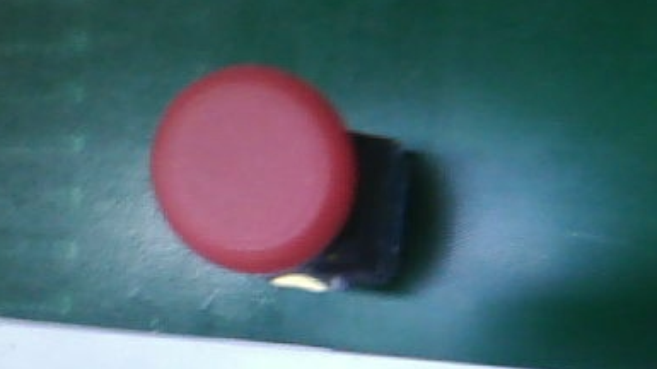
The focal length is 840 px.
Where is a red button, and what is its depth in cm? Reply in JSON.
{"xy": [253, 151], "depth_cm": 14.9}
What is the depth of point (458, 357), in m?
0.219
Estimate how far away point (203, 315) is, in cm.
22.7
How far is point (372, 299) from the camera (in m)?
0.222
